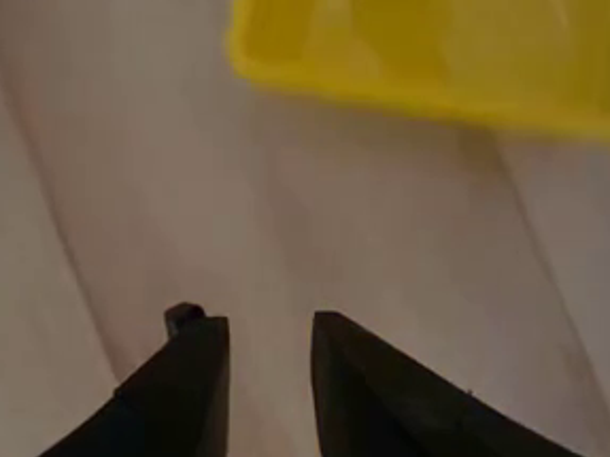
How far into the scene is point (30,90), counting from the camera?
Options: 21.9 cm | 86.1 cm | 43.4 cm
21.9 cm

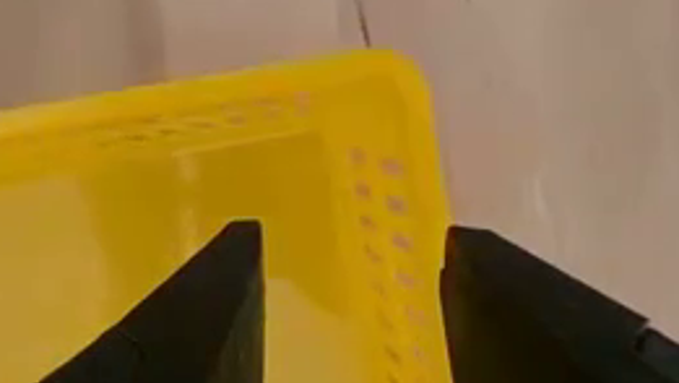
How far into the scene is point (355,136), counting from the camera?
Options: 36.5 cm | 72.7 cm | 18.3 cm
18.3 cm

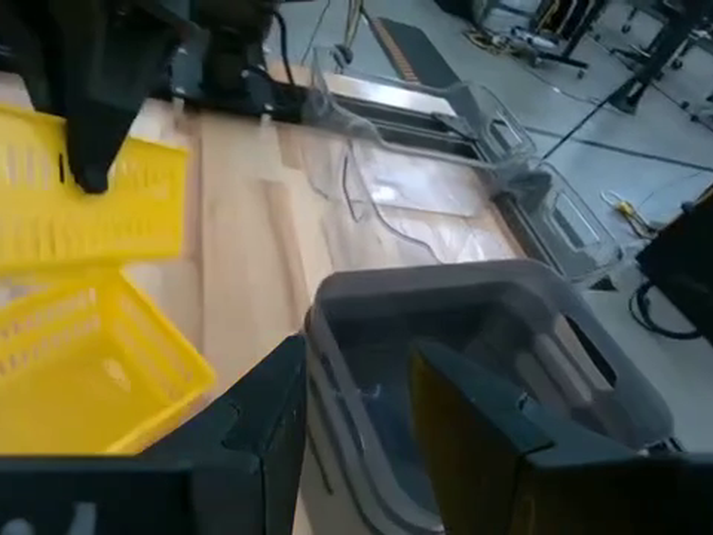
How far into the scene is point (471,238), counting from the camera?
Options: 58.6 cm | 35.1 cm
58.6 cm

